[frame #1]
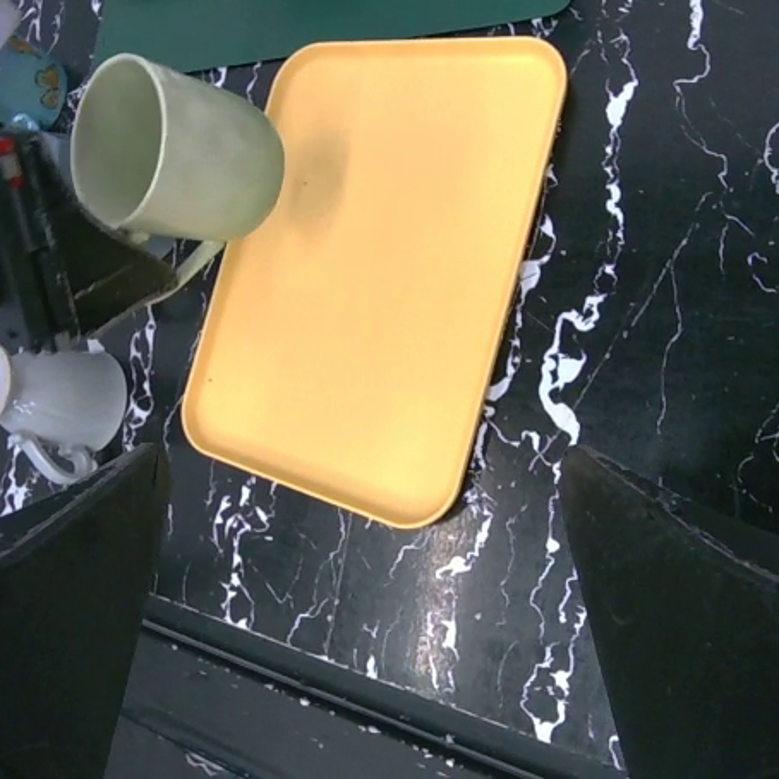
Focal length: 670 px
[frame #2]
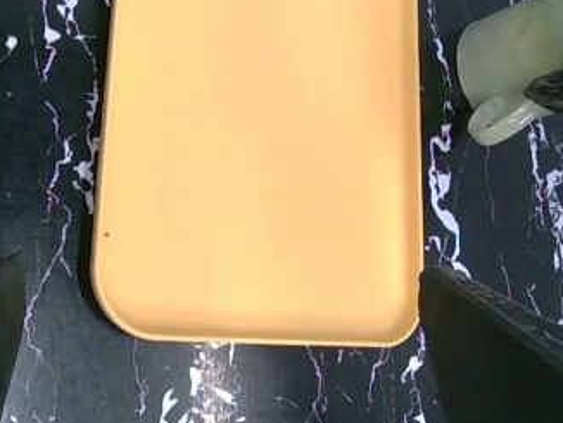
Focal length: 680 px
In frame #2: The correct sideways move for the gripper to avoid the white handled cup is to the left.
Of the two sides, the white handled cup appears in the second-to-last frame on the left.
